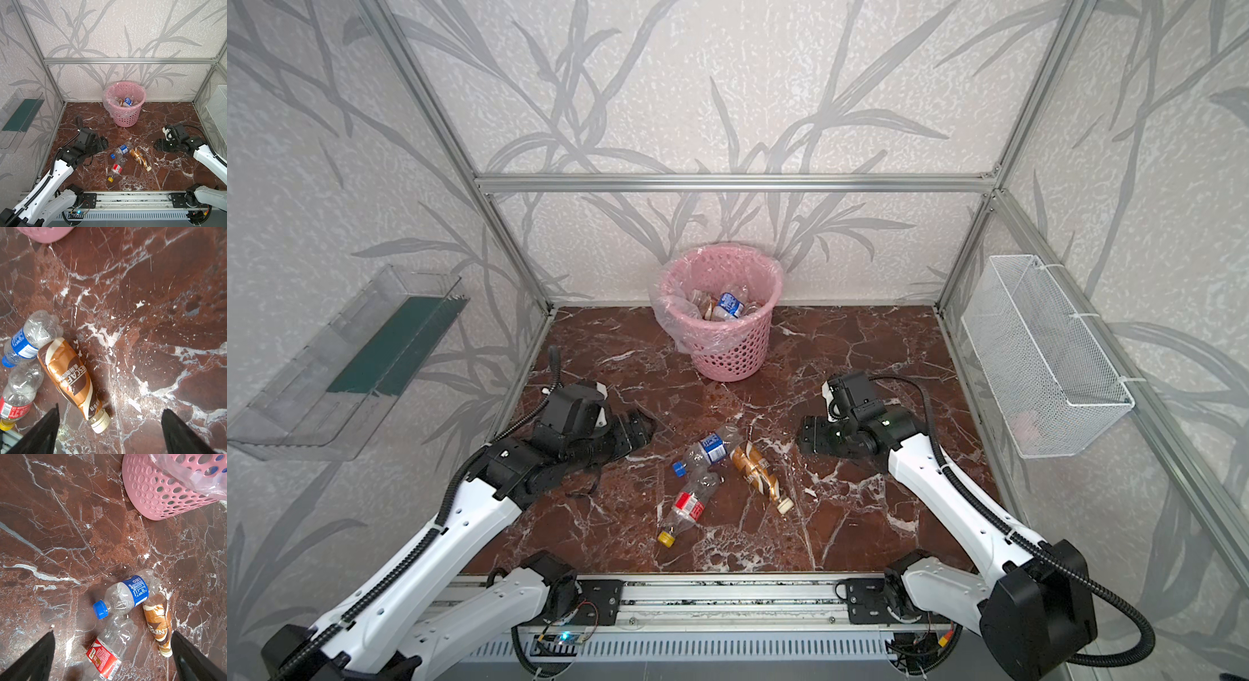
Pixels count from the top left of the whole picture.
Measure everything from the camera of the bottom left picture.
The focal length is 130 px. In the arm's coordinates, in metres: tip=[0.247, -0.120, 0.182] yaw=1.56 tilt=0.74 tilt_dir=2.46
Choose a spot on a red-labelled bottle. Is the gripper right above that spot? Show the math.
Red-labelled bottle: pixel (104, 656)
Spot straight below the gripper: (66, 603)
Gap right in the image ≈ 0.055 m
Gap up in the image ≈ -0.080 m
Image right, in the arm's axes = (cos(yaw), sin(yaw)) = (cos(1.56), sin(1.56)) = (0.011, 1.000)
Image up, in the arm's axes = (-sin(yaw), cos(yaw)) = (-1.000, 0.011)
Move = gap right × image right + gap up × image up = 0.055 × (0.011, 1.000) + (-0.080) × (-1.000, 0.011) = (0.081, 0.054) m
New position = tip + move = (0.247, -0.120) + (0.081, 0.054) = (0.328, -0.066) m
Length of the move = √(0.081² + 0.054²) = 0.097 m
Lined up (within 0.02 m)? 0.097 ≥ 0.02, so no
